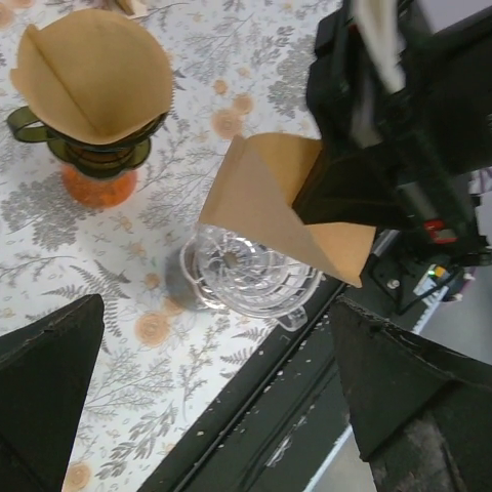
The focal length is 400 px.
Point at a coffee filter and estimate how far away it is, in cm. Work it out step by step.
Position in the image: (92, 74)
Opposite edges: (25, 97), (166, 56)
Apparent size = sqrt((166 - 25)**2 + (97 - 56)**2) = 147 px
Actual size ~ 10.6 cm
Depth = focal length * actual size / apparent size = 400 * 10.6 / 147 = 28.8 cm
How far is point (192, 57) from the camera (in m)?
0.550
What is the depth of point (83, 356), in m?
0.126
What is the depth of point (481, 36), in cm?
13.0
